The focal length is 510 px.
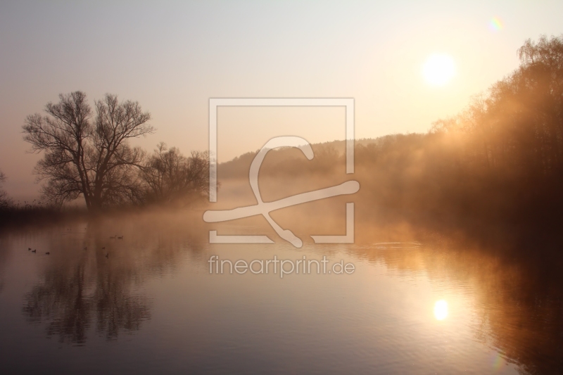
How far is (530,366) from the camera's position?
32.7 ft

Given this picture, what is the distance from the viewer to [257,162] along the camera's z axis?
4388cm

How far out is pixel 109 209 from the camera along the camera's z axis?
40.6 m

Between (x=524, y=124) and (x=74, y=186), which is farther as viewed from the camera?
(x=74, y=186)

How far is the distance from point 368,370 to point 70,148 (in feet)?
115

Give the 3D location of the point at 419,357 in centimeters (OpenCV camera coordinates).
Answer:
(283, 347, 1048)

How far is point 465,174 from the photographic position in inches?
1655

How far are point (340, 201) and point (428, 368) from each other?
48.0 meters

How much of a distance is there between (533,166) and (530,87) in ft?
17.0

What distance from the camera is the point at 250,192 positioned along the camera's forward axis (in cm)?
6975

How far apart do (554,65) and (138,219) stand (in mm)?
34149

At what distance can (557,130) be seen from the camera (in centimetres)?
3177

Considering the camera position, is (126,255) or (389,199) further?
(389,199)

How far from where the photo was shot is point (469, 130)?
141 feet

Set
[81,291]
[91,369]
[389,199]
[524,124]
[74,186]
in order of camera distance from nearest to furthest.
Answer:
[91,369], [81,291], [524,124], [74,186], [389,199]

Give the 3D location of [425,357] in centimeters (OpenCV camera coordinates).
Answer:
(294, 348, 1045)

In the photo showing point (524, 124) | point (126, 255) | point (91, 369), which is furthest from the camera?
point (524, 124)

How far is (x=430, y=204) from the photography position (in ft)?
150

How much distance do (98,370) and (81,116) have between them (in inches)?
1348

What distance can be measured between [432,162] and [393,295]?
35270 millimetres

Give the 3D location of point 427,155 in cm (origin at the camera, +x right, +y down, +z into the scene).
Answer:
(1463, -317, 5122)

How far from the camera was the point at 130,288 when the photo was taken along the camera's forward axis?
16594 millimetres
